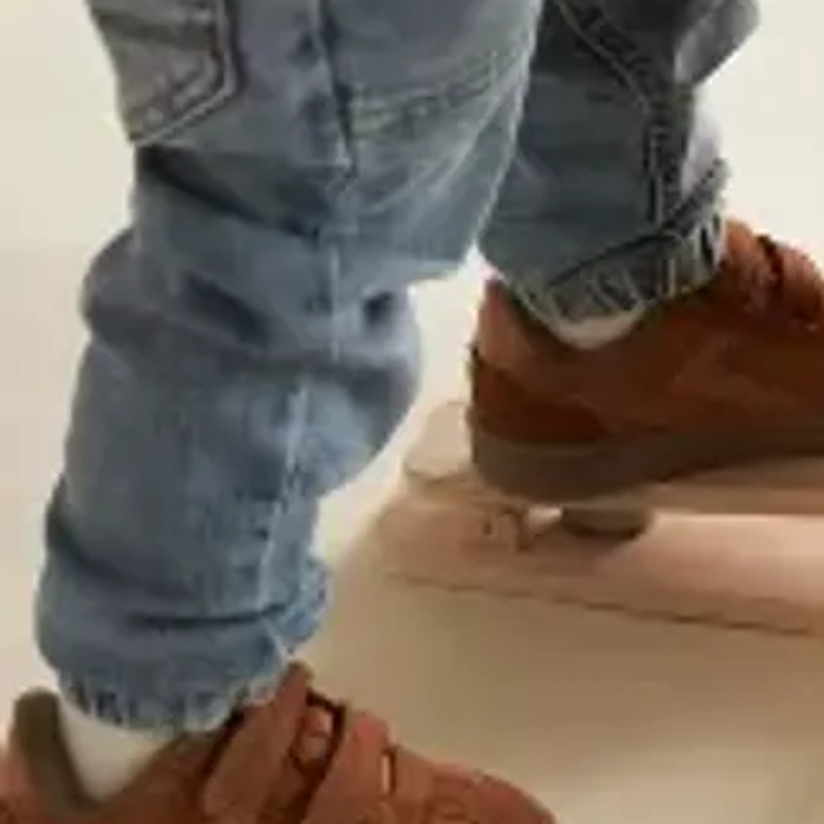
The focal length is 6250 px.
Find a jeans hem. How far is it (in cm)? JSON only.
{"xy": [192, 693], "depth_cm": 182.5}
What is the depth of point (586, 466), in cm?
199.2
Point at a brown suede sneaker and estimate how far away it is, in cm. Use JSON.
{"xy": [715, 380], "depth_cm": 199.9}
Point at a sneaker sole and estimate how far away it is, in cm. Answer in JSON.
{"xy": [715, 446], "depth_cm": 200.3}
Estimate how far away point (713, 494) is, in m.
1.998
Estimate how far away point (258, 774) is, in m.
1.842
